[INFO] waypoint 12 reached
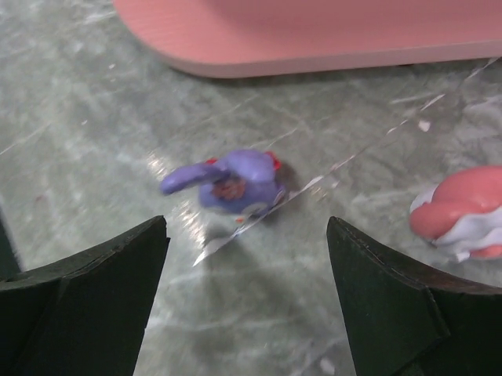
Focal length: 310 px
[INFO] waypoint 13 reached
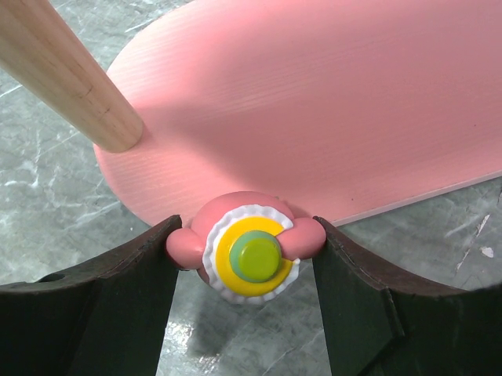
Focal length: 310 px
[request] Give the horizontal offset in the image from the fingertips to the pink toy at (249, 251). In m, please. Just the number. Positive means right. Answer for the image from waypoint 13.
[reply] +0.003
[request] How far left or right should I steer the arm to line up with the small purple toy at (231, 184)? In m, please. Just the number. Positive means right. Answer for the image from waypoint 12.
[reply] -0.005
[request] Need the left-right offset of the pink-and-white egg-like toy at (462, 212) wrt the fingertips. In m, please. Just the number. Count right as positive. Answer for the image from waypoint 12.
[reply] +0.083
